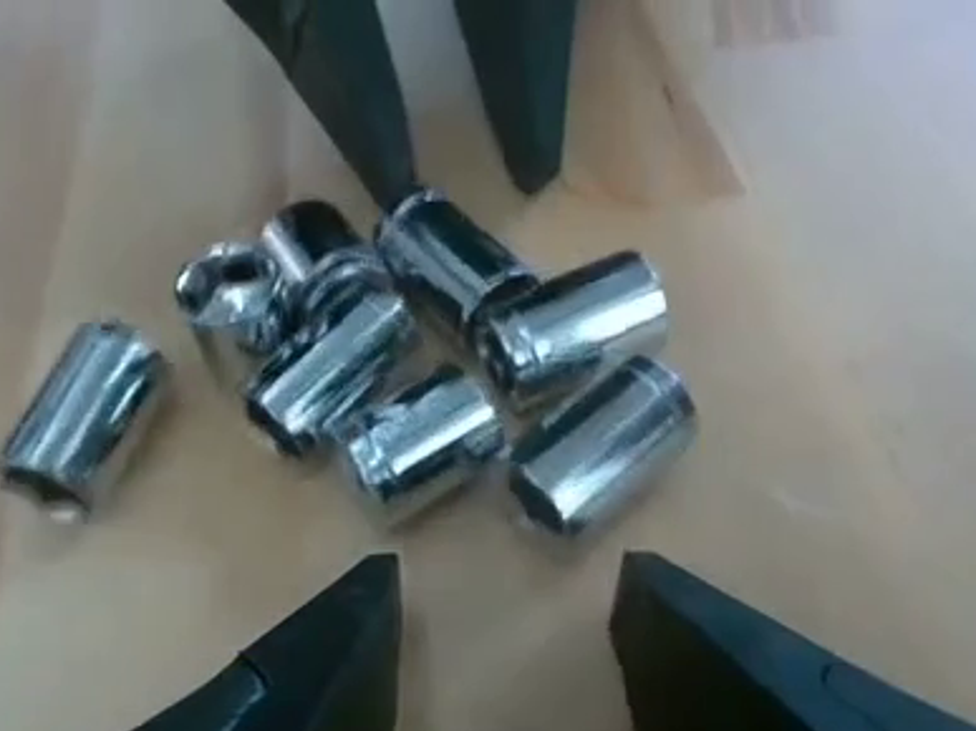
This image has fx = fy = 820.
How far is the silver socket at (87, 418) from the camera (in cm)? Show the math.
True size ≈ 2.8 cm
Edges: (35, 503), (139, 336)
Size in pixels = √((139 - 35)² + (503 - 336)²) = 197 px
Depth = focal length · true size / size in pixels = 820 · 2.8 / 197 = 11.7 cm
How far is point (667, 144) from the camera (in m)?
0.16
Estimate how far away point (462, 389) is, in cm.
10.8
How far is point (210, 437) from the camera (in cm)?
12.5
